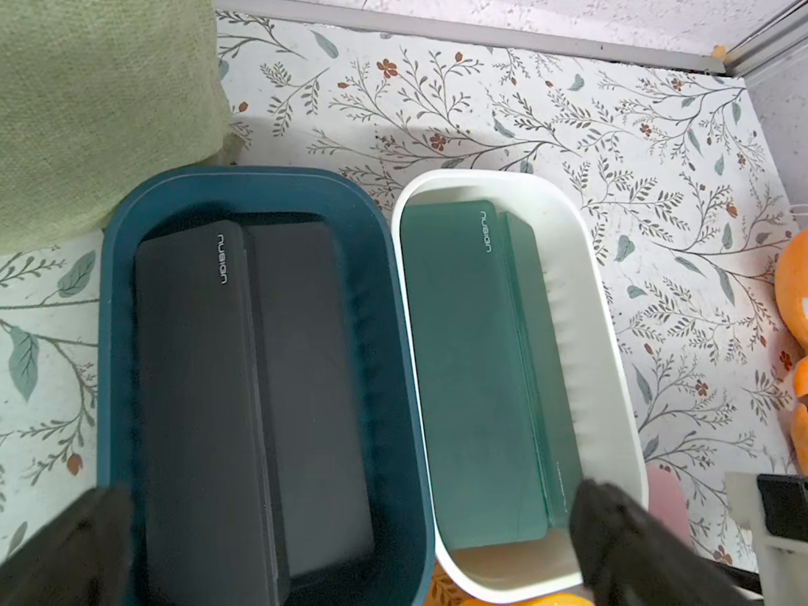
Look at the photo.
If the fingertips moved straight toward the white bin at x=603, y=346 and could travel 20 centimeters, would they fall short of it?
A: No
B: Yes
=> B
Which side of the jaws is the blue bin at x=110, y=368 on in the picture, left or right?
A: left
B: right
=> A
